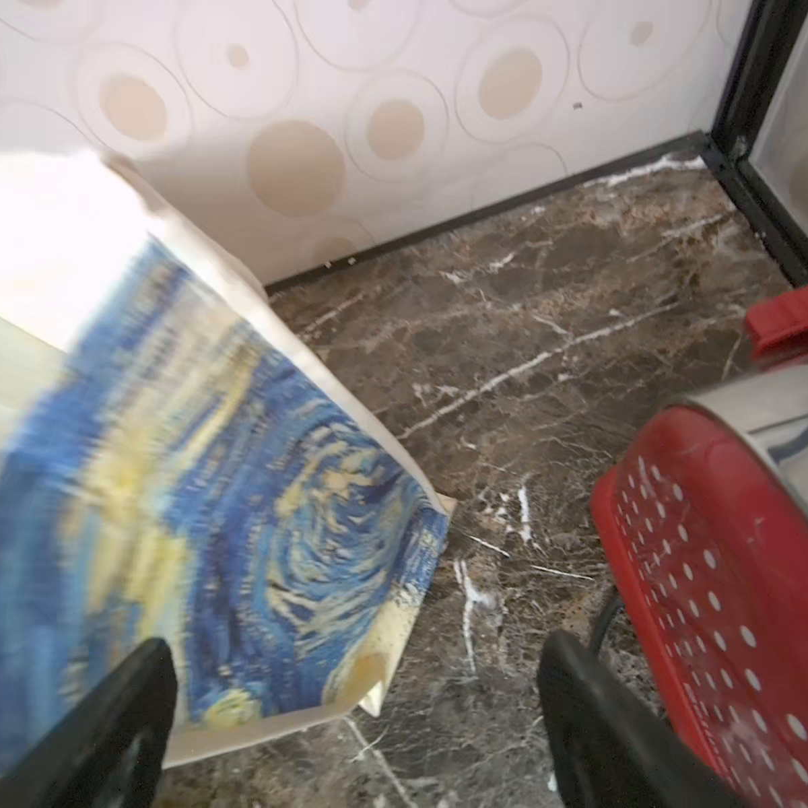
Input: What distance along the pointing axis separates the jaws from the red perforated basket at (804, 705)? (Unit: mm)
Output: 20
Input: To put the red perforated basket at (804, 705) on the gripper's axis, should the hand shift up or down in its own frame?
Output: down
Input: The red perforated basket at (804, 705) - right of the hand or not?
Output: Yes.
